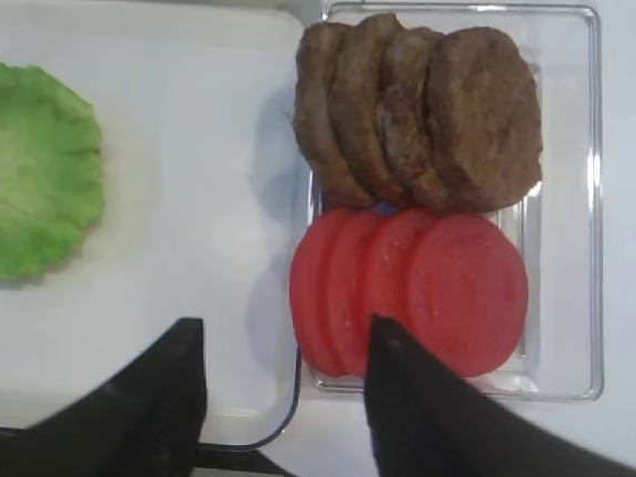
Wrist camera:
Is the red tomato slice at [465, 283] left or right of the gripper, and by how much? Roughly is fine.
9 cm right

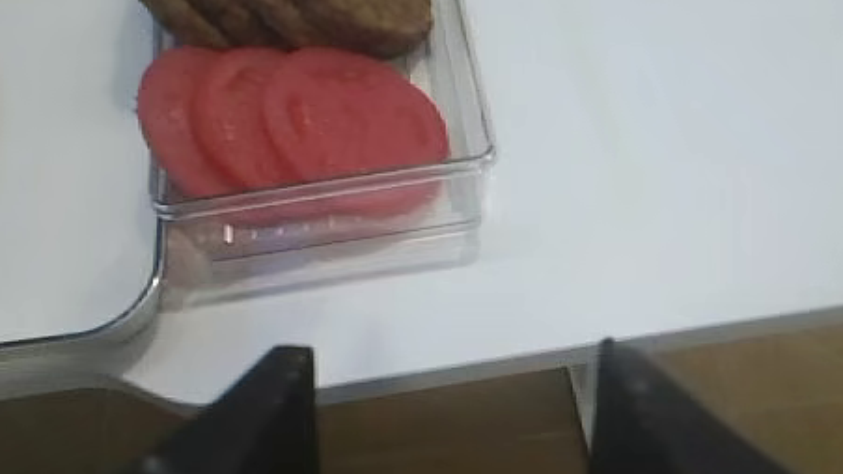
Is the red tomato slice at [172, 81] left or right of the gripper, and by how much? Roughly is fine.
11 cm left

